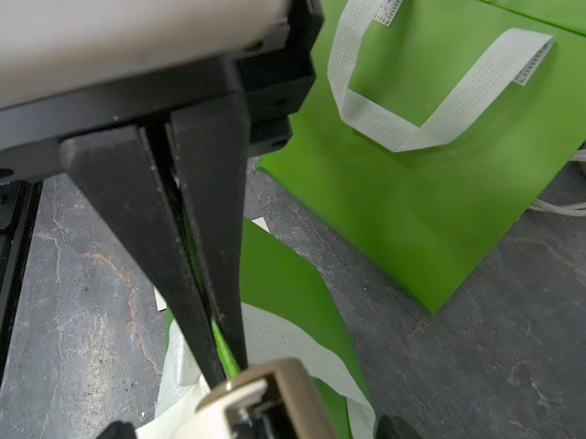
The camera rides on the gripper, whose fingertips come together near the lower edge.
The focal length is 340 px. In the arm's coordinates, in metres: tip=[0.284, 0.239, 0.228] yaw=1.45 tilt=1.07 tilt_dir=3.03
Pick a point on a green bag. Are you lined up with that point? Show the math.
Green bag: at (427, 206)
Where the gripper would land if lowered vertically: (257, 434)
Offset right in the image ≈ 0.140 m
Offset up in the image ≈ 0.172 m
Image right, in the arm's axes = (cos(yaw), sin(yaw)) = (cos(1.45), sin(1.45)) = (0.121, 0.993)
Image up, in the arm's axes = (-sin(yaw), cos(yaw)) = (-0.993, 0.121)
Move = offset right · image right + offset up · image up = 0.140 · (0.121, 0.993) + 0.172 · (-0.993, 0.121) = (-0.154, 0.160) m
Target = tip + move = (0.284, 0.239) + (-0.154, 0.160) = (0.130, 0.399) m
Length of the move = √((-0.154)² + 0.160²) = 0.222 m
Lined up (within 0.02 m)? 0.222 ≥ 0.02, so no
